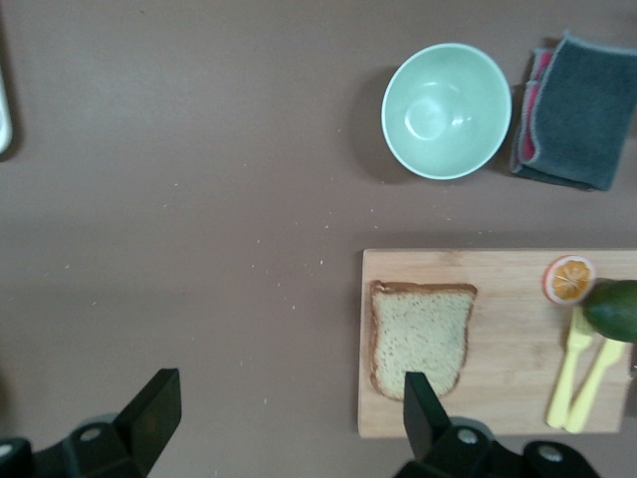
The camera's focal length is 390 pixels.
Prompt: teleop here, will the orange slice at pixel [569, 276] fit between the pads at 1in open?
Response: no

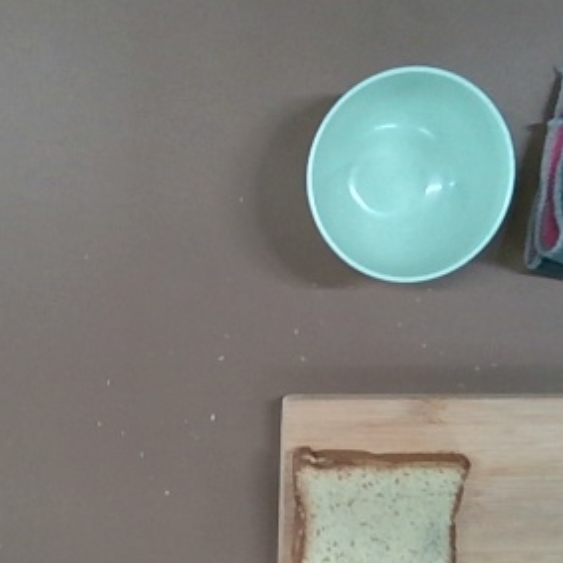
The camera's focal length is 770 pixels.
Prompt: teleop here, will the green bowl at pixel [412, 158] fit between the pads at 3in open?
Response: no

